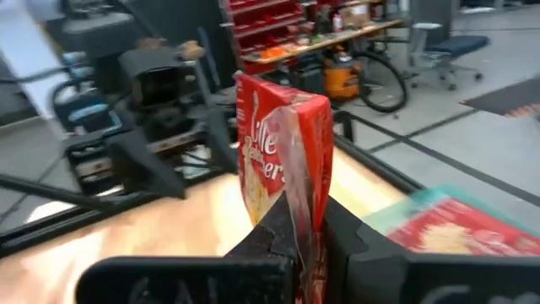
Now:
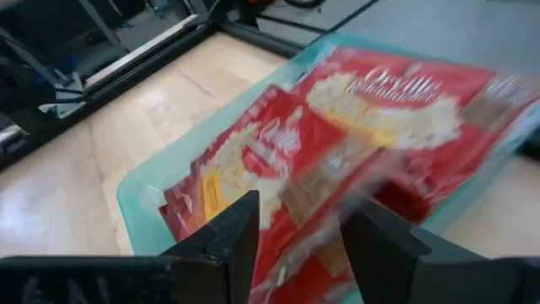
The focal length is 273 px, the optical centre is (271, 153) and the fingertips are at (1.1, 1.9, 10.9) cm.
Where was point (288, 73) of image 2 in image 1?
[404, 208]
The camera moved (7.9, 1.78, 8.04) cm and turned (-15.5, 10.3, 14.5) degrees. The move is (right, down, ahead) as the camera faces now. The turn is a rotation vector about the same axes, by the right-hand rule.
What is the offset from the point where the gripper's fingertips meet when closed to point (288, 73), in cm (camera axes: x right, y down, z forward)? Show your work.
Match in image 1: (404, 208)
Lens distortion: small
With the camera's turn undone = (404, 208) rotated by (15.5, -10.3, -14.5) degrees = (347, 106)
Disparity in x = 347 - 288 = 59 px
Pixels from centre = 347 - 271 = 76 px
Depth = (focal length × move right - pixels from centre × move ahead) / disparity = (273 × 7.9 - 76 × 8.04) / 59 = (2156.7 - 611.04) / 59 = 1545.66 / 59 = 26.2 cm
Right of the camera = (x - centre x) × depth / focal length = (288 - 271) × 26.2 / 273 = 1.6 cm
Down from the camera = (y - centre y) × depth / focal length = (73 - 153) × 26.2 / 273 = -7.7 cm
From the fingertips = (right, down, depth) - fingertips = (1.6, -7.7, 26.2) - (1.1, 1.9, 10.9) = (0.5, -9.6, 15.3) cm
Between the fingers? no
